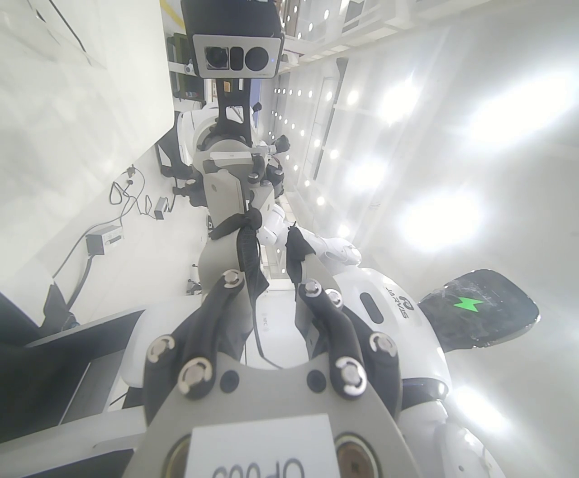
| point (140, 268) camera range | 1.88 metres |
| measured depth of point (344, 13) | 4.63 metres |
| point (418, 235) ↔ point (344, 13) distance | 5.28 metres |
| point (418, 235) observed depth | 3.88 metres |
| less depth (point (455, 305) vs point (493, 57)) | Point (455, 305) |
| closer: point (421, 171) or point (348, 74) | Point (421, 171) |
